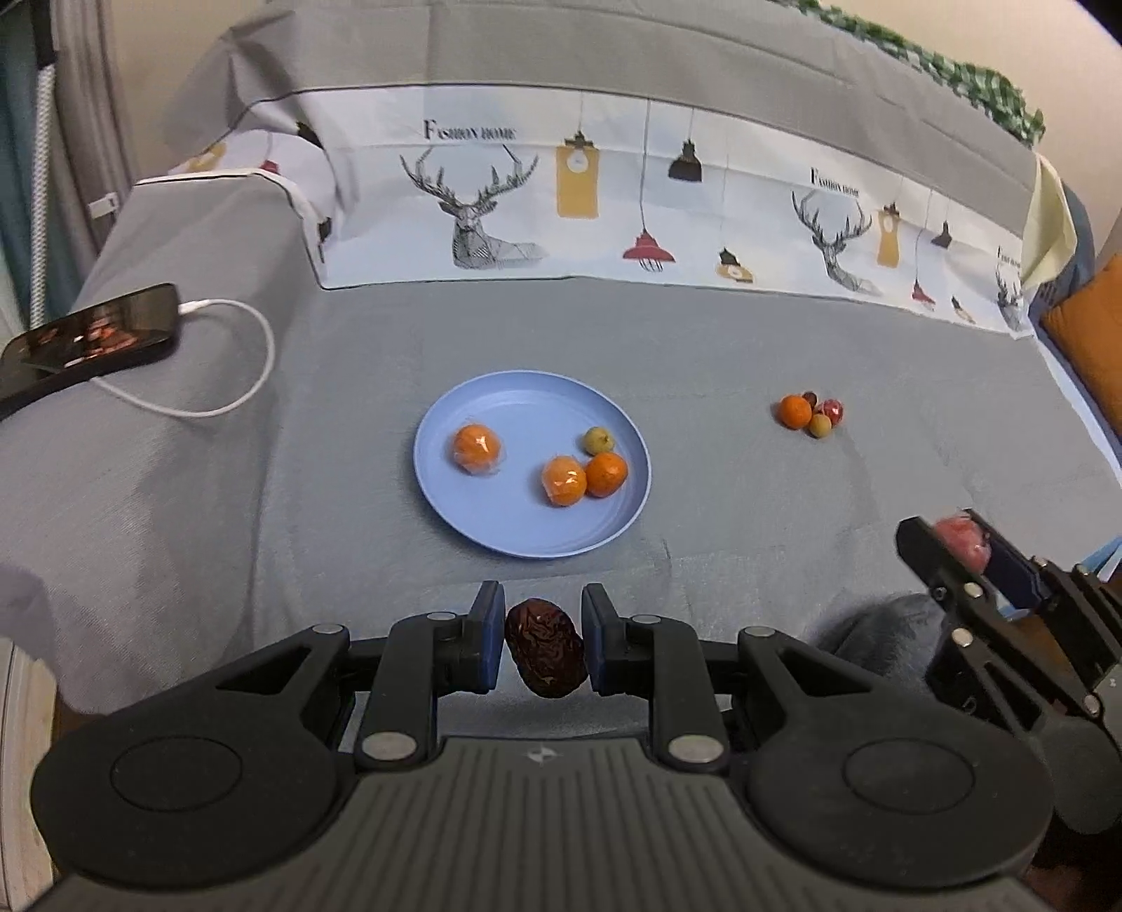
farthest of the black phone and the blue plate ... blue plate
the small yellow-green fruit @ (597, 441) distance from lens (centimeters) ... 45.3
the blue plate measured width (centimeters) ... 19.6
